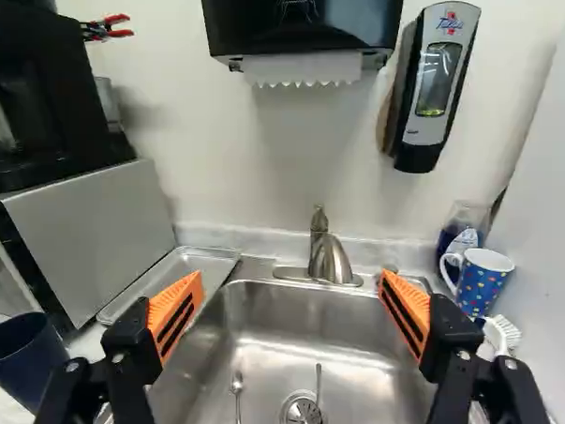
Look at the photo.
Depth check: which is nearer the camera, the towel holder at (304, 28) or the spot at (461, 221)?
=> the towel holder at (304, 28)
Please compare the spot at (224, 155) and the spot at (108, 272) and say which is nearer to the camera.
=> the spot at (108, 272)
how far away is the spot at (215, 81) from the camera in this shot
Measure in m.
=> 0.60 metres
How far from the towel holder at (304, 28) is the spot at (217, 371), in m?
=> 0.76 metres
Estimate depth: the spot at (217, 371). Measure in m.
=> 0.58 metres
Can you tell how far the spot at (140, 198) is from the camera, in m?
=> 0.60 metres
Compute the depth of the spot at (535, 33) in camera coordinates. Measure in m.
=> 0.42 metres
